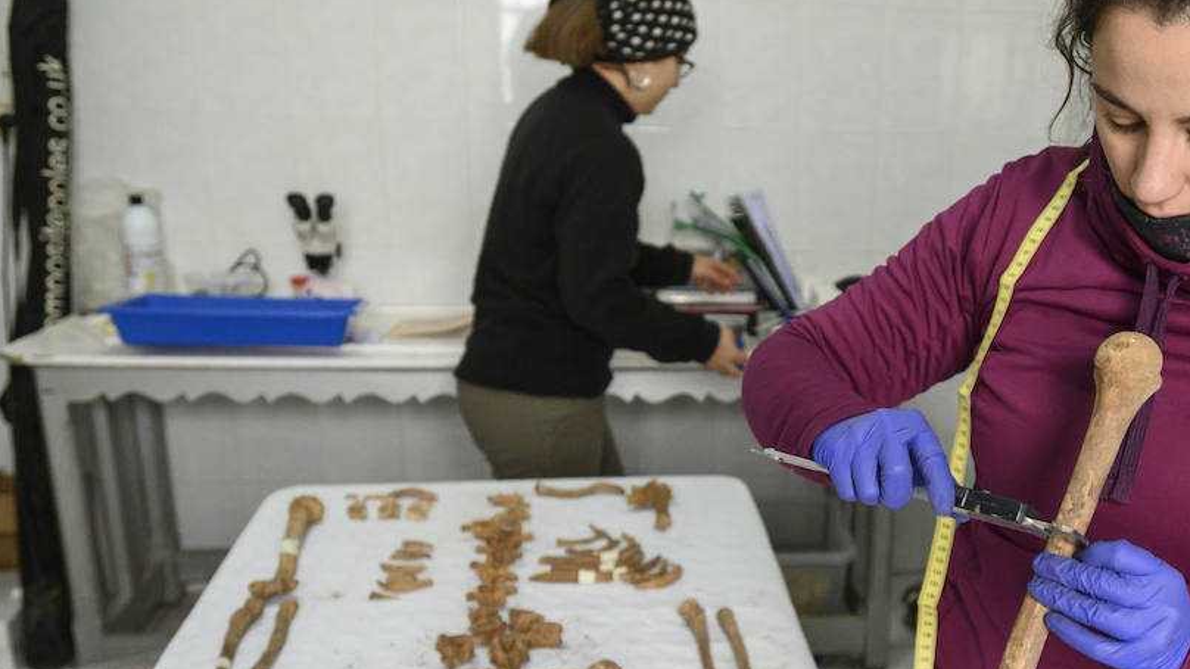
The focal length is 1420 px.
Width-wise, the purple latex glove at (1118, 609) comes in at 0.3 feet.
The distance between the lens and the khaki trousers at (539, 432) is 7.7 feet.
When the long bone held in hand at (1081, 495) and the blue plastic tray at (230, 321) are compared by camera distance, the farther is the blue plastic tray.
